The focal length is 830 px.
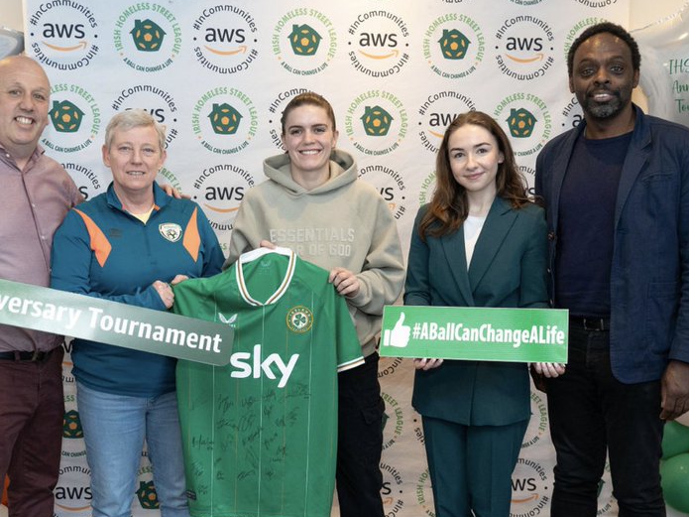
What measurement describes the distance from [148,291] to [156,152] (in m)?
0.43

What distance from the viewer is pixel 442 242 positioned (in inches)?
102

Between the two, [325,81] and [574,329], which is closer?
[574,329]

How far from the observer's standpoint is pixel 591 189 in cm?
248

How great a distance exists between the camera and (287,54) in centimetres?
368

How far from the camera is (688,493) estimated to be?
3.41m

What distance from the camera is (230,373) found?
2.59 m

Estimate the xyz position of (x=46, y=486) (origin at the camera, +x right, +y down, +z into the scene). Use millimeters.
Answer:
(-1018, 777, 2765)

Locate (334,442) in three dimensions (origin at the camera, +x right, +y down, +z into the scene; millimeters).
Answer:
(-31, 576, 2588)

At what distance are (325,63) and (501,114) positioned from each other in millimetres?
818

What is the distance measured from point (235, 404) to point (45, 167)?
0.99 metres

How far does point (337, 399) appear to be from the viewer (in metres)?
2.61

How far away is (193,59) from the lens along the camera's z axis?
3.62 metres

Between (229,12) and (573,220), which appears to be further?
(229,12)

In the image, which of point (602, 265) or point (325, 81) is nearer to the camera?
point (602, 265)

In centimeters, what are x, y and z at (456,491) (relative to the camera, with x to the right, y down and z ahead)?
(36, 74, 263)

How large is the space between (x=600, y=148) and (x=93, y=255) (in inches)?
61.1

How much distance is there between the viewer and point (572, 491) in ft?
8.57

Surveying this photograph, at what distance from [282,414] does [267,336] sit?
0.25m

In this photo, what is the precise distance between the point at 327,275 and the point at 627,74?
3.40 ft

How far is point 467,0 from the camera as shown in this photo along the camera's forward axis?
3.78 m
